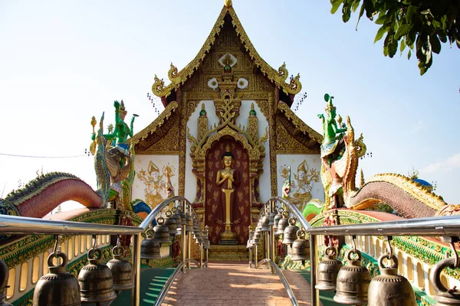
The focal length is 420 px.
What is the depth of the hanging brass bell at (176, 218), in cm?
504.7
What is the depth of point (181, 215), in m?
5.609
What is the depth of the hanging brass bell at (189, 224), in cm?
612.5
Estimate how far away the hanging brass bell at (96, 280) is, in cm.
211.7
